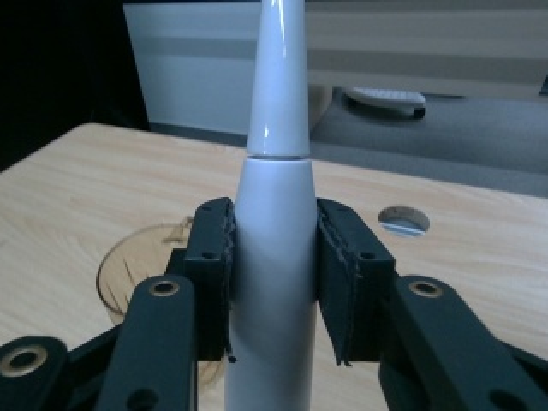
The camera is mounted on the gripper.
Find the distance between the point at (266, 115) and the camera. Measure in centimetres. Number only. 9.2
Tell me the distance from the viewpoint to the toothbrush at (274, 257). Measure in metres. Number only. 0.092
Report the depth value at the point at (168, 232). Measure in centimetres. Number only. 25.3
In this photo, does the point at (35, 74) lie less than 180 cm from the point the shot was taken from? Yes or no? Yes.
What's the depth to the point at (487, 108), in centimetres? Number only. 177.2
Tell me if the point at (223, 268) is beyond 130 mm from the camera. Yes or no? No.
